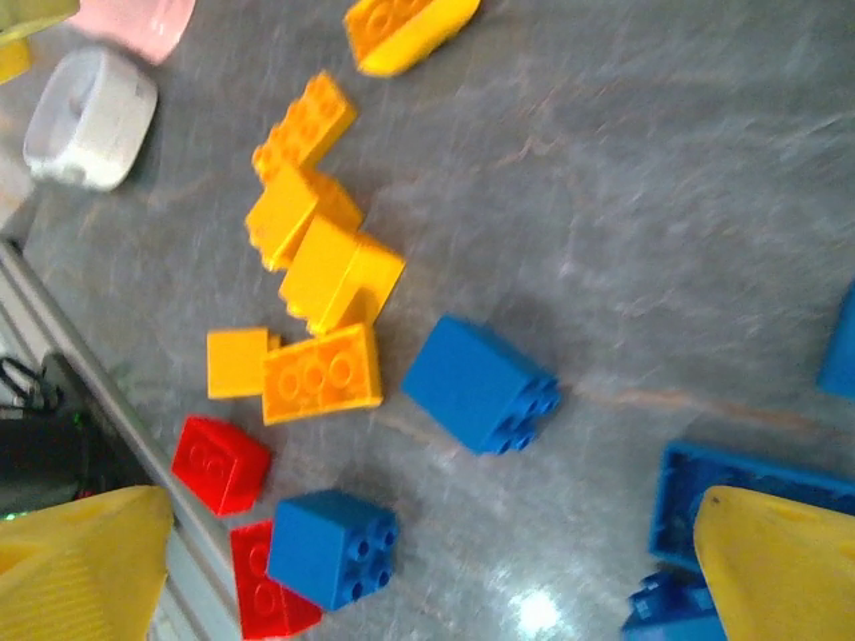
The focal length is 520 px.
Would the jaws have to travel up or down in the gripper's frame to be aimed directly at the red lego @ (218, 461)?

down

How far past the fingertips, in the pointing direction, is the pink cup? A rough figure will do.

0.34 meters

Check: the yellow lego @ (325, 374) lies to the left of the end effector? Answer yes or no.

yes

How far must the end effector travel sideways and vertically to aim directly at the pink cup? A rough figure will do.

left: 0.20 meters and up: 0.10 meters

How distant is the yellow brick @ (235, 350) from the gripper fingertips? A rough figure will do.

0.19 meters

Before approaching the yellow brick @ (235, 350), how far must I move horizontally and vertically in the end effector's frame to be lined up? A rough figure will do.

left: 0.10 meters and down: 0.05 meters

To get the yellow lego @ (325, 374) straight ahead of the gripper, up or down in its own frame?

down

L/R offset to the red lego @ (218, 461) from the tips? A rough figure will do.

left: 0.11 meters

